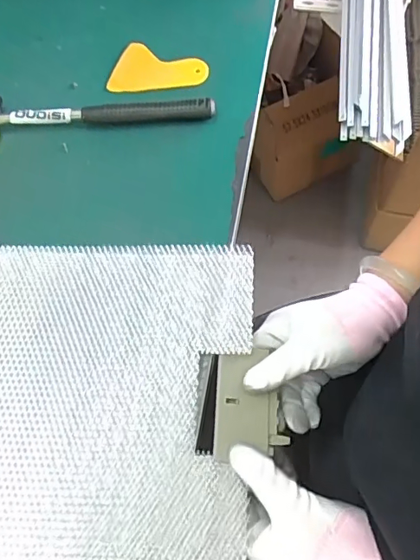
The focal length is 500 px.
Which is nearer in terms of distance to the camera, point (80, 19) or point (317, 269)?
point (80, 19)

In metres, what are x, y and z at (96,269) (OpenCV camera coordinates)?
(-0.096, -0.010, 0.433)

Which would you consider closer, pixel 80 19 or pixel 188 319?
pixel 188 319

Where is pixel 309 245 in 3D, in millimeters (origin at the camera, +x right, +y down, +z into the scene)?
(250, -88, 1237)

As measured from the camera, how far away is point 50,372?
411 millimetres

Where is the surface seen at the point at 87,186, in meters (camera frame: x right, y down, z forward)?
(-0.130, -0.100, 0.530)

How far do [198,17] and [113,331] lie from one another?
15.39 inches

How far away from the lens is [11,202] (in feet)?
1.751

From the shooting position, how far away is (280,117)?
3.705 feet

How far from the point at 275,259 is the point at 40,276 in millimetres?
858

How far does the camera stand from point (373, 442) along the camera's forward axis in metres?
0.345

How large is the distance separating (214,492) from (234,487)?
15 mm

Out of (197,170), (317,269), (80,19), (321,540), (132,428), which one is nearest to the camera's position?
(321,540)

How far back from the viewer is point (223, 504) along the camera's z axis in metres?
0.373

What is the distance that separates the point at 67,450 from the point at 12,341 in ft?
0.330

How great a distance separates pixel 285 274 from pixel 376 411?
2.780ft

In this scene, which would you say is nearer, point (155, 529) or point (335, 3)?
point (155, 529)

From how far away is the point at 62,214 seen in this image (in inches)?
21.39

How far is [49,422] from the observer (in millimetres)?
398

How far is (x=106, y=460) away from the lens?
383 millimetres

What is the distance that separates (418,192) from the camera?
93.8cm

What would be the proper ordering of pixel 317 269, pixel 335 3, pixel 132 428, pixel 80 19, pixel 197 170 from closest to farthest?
pixel 132 428 < pixel 197 170 < pixel 80 19 < pixel 335 3 < pixel 317 269

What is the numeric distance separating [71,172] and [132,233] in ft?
0.302
